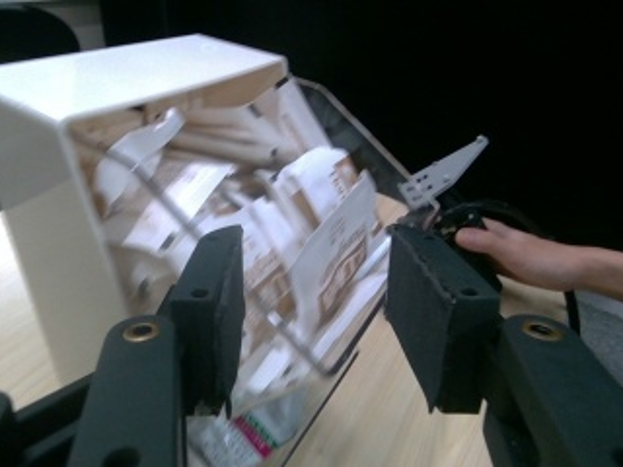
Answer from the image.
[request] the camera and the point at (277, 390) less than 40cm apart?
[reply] Yes.
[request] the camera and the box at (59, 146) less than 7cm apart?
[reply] No.
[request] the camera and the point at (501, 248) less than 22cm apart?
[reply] No.
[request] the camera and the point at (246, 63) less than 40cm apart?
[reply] Yes.
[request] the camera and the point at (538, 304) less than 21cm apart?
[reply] No.
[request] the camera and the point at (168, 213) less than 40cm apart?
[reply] Yes.
